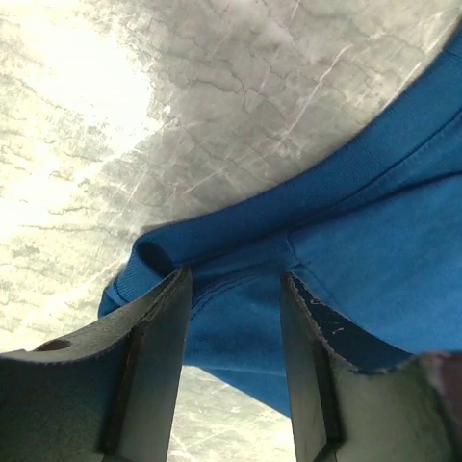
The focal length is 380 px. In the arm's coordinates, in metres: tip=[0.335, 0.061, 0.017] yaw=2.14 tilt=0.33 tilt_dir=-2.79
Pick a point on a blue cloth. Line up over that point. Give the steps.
Blue cloth: at (421, 230)
Spot straight below the gripper: (234, 274)
Gap right in the picture ≈ 0.071 m
Gap up in the picture ≈ 0.020 m
Picture right, in the arm's axes = (cos(yaw), sin(yaw)) = (cos(2.14), sin(2.14)) = (-0.539, 0.842)
Picture up, in the arm's axes = (-sin(yaw), cos(yaw)) = (-0.842, -0.539)
Move = gap right × picture right + gap up × picture up = 0.071 × (-0.539, 0.842) + 0.020 × (-0.842, -0.539) = (-0.055, 0.049) m
Target = tip + move = (0.335, 0.061) + (-0.055, 0.049) = (0.280, 0.110) m
Length of the move = √((-0.055)² + 0.049²) = 0.074 m
Lined up before the move (within 0.02 m)? 0.074 ≥ 0.02, so no
